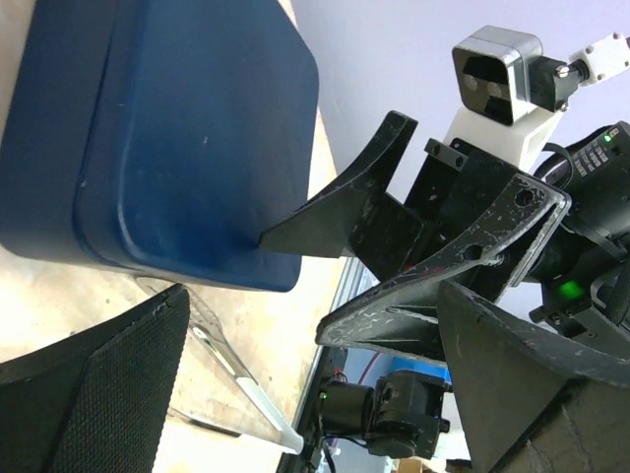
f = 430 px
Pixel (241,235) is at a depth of 9.3 in.
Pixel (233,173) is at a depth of 9.1 in.
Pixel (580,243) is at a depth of 11.2 in.
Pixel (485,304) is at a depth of 4.6 in.
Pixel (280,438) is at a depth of 16.7 in.
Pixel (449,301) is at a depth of 5.3 in.
